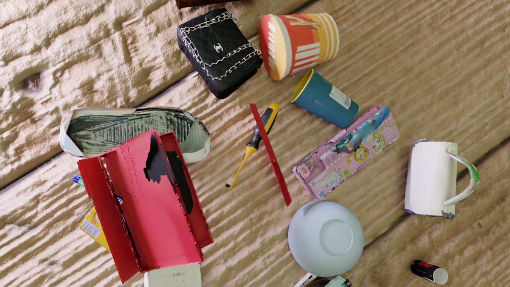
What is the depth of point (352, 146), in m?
0.705
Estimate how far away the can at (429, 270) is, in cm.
72.3
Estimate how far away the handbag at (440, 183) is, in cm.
69.4
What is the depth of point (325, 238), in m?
0.658
